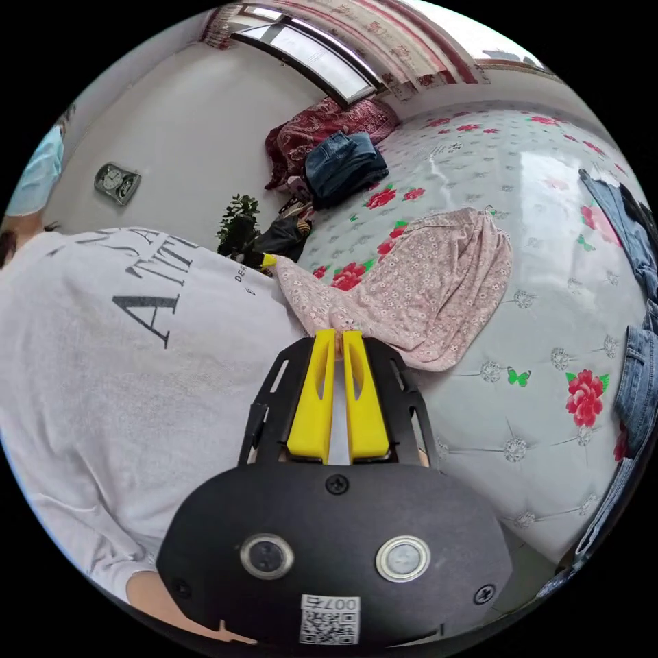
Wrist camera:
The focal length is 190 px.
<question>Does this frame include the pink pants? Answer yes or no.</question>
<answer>Yes.</answer>
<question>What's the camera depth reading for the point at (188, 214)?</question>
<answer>About 110.2 cm.</answer>
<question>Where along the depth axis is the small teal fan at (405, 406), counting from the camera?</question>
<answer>Can't see any small teal fan.</answer>
